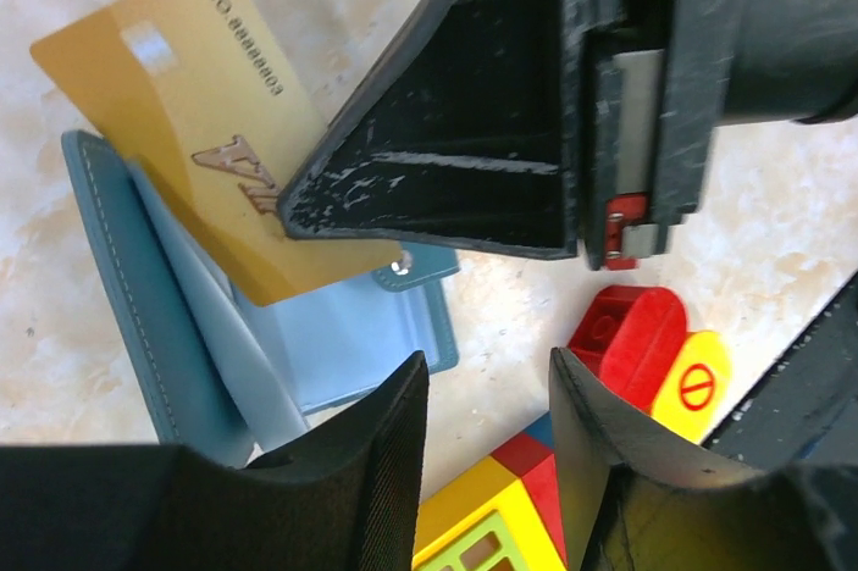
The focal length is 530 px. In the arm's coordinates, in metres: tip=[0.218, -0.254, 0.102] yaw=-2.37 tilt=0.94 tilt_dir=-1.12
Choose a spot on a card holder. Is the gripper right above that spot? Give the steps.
Card holder: at (244, 365)
Going straight down, the gripper lands at: (411, 338)
Error right in the picture ≈ -0.065 m
Error up in the picture ≈ -0.004 m
Picture right, in the arm's axes = (cos(yaw), sin(yaw)) = (cos(-2.37), sin(-2.37)) = (-0.717, -0.697)
Picture up, in the arm's axes = (-sin(yaw), cos(yaw)) = (0.697, -0.717)
Move = error right × picture right + error up × picture up = -0.065 × (-0.717, -0.697) + (-0.004) × (0.697, -0.717) = (0.044, 0.048) m
Goal = tip + move = (0.218, -0.254) + (0.044, 0.048) = (0.262, -0.206) m
Distance to move = √(0.044² + 0.048²) = 0.065 m
Lined up (within 0.02 m)? 0.065 ≥ 0.02, so no
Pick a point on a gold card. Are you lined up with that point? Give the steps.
Gold card: at (172, 70)
Going straight down, the gripper lands at: (411, 338)
Error right in the picture ≈ -0.080 m
Error up in the picture ≈ 0.071 m
Picture right, in the arm's axes = (cos(yaw), sin(yaw)) = (cos(-2.37), sin(-2.37)) = (-0.717, -0.697)
Picture up, in the arm's axes = (-sin(yaw), cos(yaw)) = (0.697, -0.717)
Move = error right × picture right + error up × picture up = -0.080 × (-0.717, -0.697) + 0.071 × (0.697, -0.717) = (0.107, 0.005) m
Goal = tip + move = (0.218, -0.254) + (0.107, 0.005) = (0.325, -0.249) m
Distance to move = √(0.107² + 0.005²) = 0.107 m
Lined up (within 0.02 m)? 0.107 ≥ 0.02, so no
